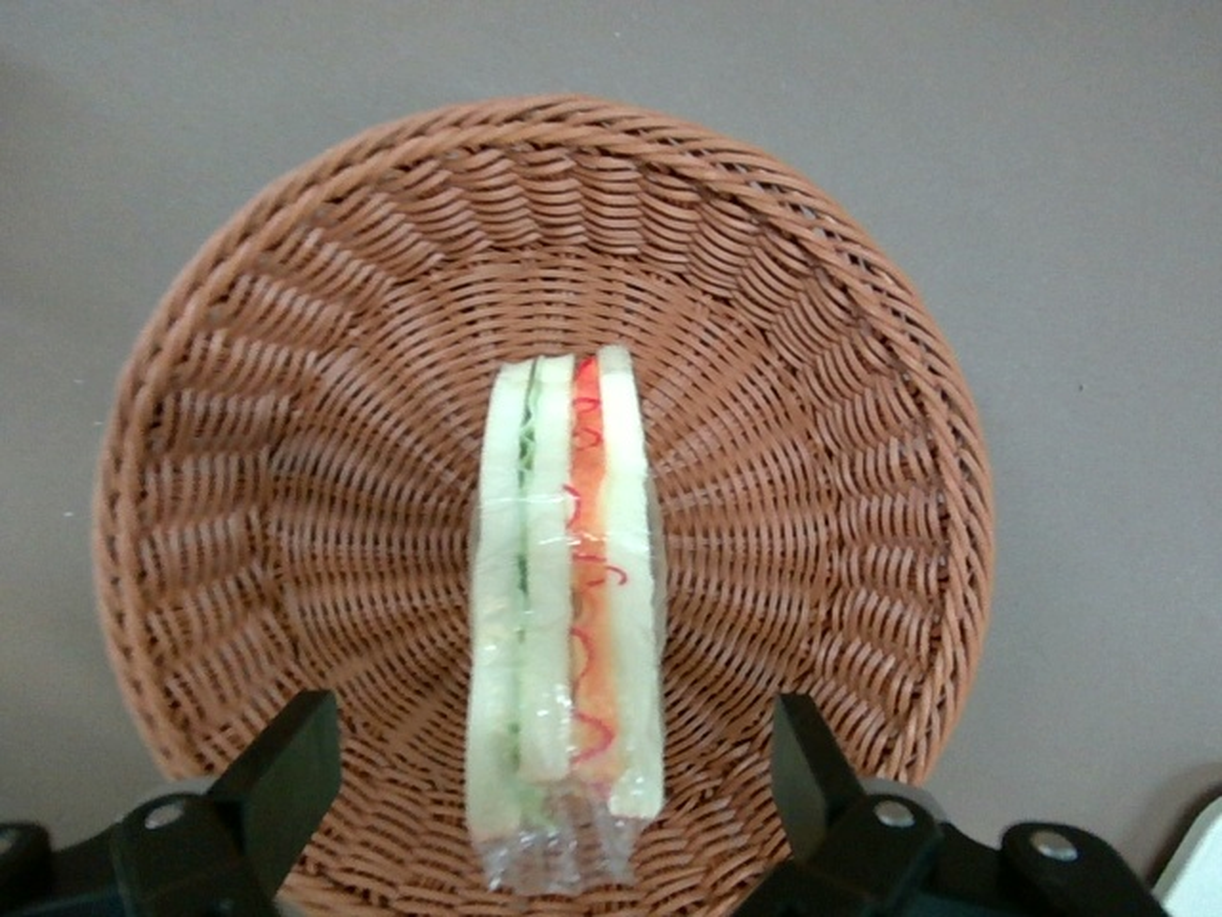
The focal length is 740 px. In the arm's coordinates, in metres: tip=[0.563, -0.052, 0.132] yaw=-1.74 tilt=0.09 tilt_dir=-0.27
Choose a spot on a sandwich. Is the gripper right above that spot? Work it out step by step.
Sandwich: pixel (568, 612)
Where the gripper would land: (566, 673)
Error right in the picture: about 0.000 m
Error up in the picture: about 0.012 m
Picture right, in the arm's axes = (cos(yaw), sin(yaw)) = (cos(-1.74), sin(-1.74)) = (-0.168, -0.986)
Picture up, in the arm's axes = (-sin(yaw), cos(yaw)) = (0.986, -0.168)
Move = error right * picture right + error up * picture up = 0.000 * (-0.168, -0.986) + 0.012 * (0.986, -0.168) = (0.012, -0.002) m
New position = tip + move = (0.563, -0.052) + (0.012, -0.002) = (0.575, -0.054) m
Length of the move = sqrt(0.012^2 + (-0.002)^2) = 0.012 m
Lined up (within 0.02 m)? 0.012 < 0.02, so yes
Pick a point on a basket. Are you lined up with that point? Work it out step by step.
Basket: pixel (289, 480)
Where the gripper would land: (566, 673)
Error right in the picture: about -0.110 m
Error up in the picture: about 0.040 m
Picture right, in the arm's axes = (cos(yaw), sin(yaw)) = (cos(-1.74), sin(-1.74)) = (-0.168, -0.986)
Picture up, in the arm's axes = (-sin(yaw), cos(yaw)) = (0.986, -0.168)
Move = error right * picture right + error up * picture up = -0.110 * (-0.168, -0.986) + 0.040 * (0.986, -0.168) = (0.058, 0.102) m
New position = tip + move = (0.563, -0.052) + (0.058, 0.102) = (0.621, 0.050) m
Length of the move = sqrt(0.058^2 + 0.102^2) = 0.117 m
Lined up (within 0.02 m)? 0.117 >= 0.02, so no
